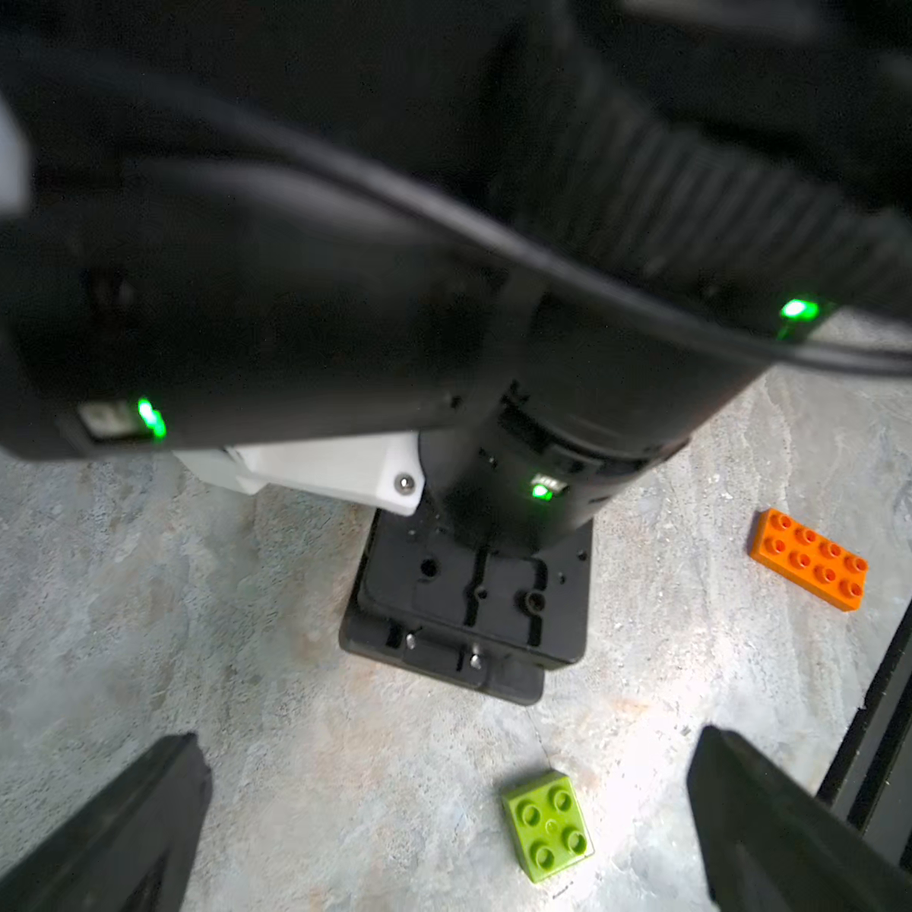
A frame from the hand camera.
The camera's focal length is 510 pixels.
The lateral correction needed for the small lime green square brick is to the right.
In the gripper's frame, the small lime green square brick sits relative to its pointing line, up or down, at 167 millimetres down.
